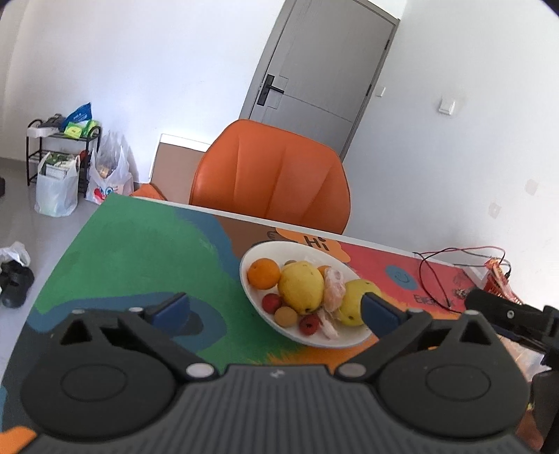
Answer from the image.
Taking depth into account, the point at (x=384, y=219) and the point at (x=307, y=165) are 846 millimetres apart.
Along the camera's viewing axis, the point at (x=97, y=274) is 264 millimetres out.
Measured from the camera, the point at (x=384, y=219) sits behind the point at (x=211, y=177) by 750 millimetres.
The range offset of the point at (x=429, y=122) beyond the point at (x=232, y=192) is 416 millimetres.
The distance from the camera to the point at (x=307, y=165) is 774 millimetres.
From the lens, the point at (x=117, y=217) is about 372 millimetres away.
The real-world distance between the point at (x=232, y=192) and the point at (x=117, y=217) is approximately 391 millimetres.
